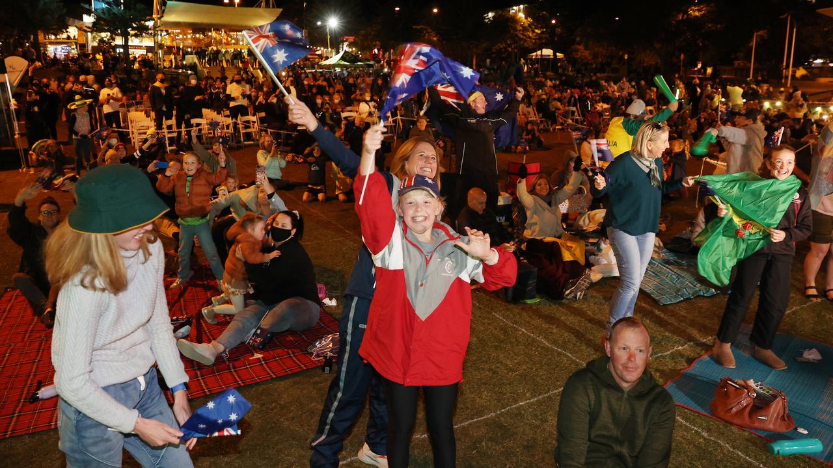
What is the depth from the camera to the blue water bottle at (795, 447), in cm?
424.6
